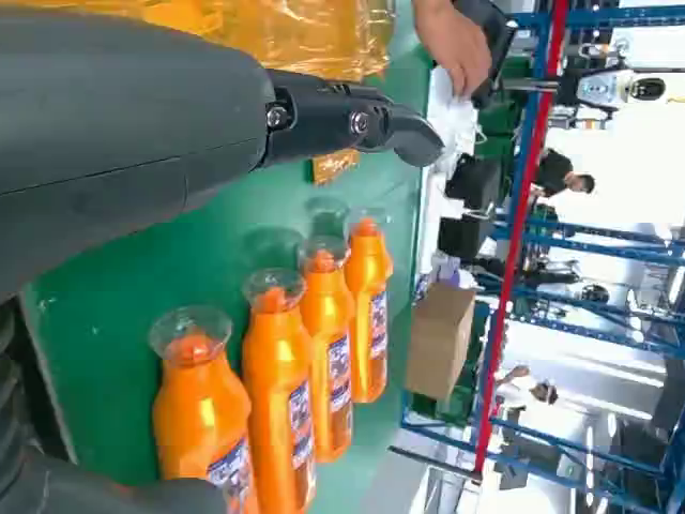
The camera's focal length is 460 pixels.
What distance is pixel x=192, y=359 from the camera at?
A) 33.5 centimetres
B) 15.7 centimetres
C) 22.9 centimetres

A) 33.5 centimetres

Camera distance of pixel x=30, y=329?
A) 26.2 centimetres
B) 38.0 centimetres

A) 26.2 centimetres

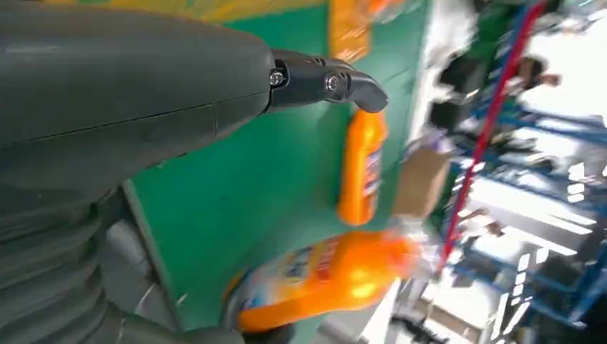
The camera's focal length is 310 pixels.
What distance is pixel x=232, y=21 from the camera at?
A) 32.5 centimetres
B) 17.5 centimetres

A) 32.5 centimetres

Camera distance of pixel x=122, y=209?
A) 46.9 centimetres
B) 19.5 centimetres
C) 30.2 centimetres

C) 30.2 centimetres

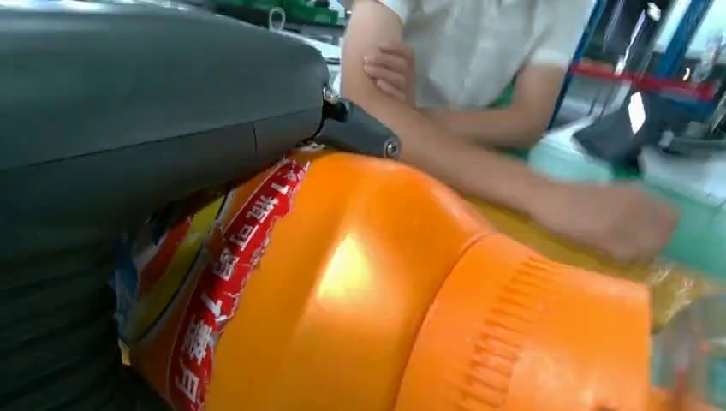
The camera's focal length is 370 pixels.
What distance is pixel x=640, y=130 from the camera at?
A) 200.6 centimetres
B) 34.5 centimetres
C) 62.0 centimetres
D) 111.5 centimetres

C) 62.0 centimetres

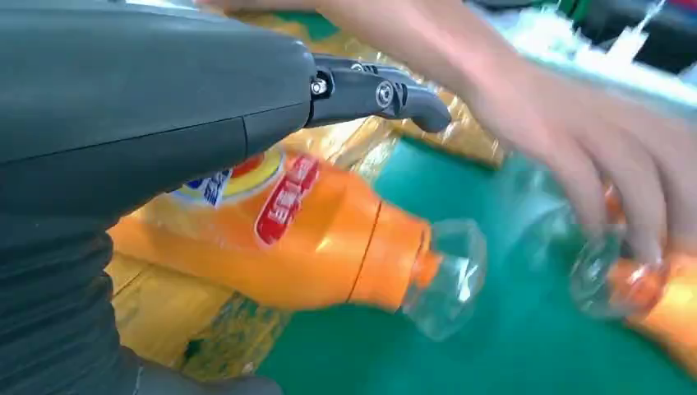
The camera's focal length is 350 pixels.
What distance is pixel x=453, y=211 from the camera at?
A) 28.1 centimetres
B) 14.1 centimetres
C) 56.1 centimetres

A) 28.1 centimetres

